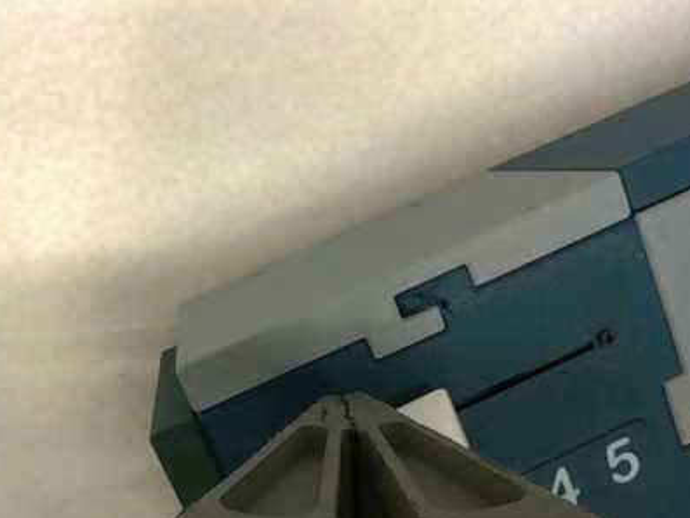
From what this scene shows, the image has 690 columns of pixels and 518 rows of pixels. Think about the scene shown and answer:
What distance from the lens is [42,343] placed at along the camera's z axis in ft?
0.729

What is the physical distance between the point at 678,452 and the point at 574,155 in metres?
0.075

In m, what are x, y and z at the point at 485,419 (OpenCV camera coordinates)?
(0.029, 0.034, 0.159)

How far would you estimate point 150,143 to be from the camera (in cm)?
22.3

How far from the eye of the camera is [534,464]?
163 millimetres

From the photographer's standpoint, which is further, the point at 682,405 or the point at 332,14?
the point at 332,14

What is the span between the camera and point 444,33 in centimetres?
23.8

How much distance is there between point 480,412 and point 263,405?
46mm

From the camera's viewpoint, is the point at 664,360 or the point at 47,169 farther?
the point at 47,169

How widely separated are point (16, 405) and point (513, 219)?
0.159m

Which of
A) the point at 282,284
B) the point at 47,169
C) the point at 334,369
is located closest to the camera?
the point at 334,369

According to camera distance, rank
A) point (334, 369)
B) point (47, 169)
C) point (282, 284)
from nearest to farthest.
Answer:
1. point (334, 369)
2. point (282, 284)
3. point (47, 169)

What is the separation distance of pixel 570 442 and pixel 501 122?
0.380 ft

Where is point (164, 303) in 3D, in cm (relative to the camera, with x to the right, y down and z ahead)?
(-5.6, 1.4, 22.9)

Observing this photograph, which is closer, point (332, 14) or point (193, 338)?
point (193, 338)

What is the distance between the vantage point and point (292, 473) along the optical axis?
102 mm

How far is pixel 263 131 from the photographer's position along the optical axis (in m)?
0.230

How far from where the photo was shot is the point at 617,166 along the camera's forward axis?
0.533 feet

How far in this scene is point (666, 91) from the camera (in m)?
0.236

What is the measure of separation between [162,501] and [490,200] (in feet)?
0.463

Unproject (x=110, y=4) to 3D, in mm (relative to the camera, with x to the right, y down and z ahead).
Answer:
(-68, -73, 217)

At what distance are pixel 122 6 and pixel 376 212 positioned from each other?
0.097 m

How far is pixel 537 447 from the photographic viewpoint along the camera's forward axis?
6.39 inches
